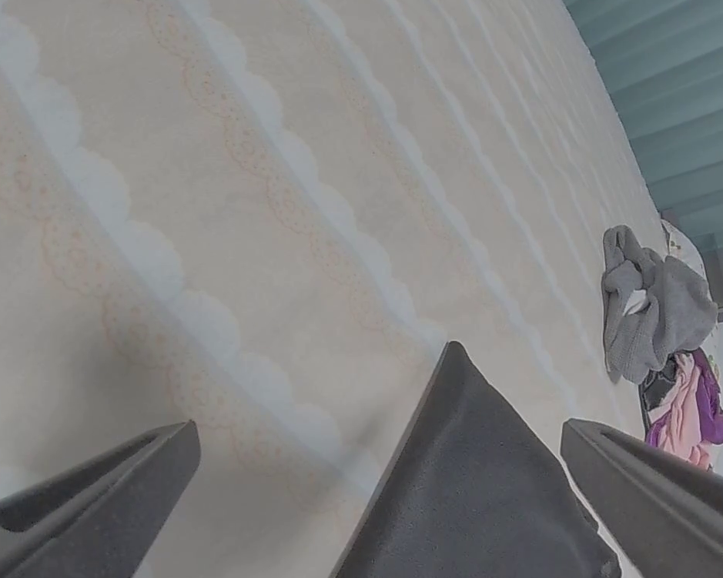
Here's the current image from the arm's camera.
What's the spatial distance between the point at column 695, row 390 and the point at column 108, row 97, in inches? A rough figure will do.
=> About 30in
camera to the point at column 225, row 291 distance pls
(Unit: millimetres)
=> About 137mm
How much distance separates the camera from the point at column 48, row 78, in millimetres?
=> About 100mm
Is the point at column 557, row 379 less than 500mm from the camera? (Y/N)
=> Y
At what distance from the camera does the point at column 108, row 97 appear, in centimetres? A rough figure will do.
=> About 11cm
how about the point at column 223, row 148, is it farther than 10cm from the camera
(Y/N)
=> Y
